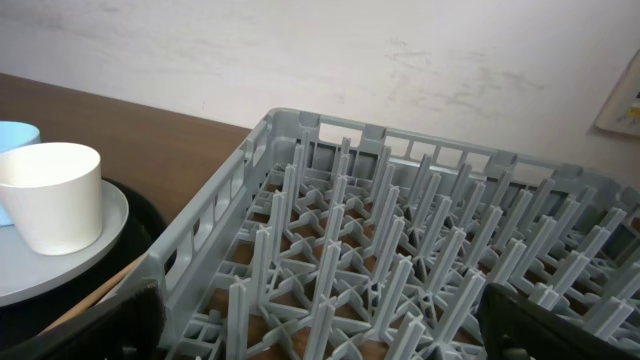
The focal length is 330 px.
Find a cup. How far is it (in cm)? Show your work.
Position in the image: (50, 170)
Edge pixels: (48, 143), (53, 254)
Span in pixels = √((53 − 48)² + (254 − 143)²) = 111 px
Actual span ≈ 10.2 cm
Depth = focal length × actual span ÷ span in pixels = 330 × 10.2 ÷ 111 = 30.3 cm
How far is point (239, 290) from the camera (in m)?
0.20
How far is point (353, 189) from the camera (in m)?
0.46
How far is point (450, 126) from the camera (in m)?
0.57
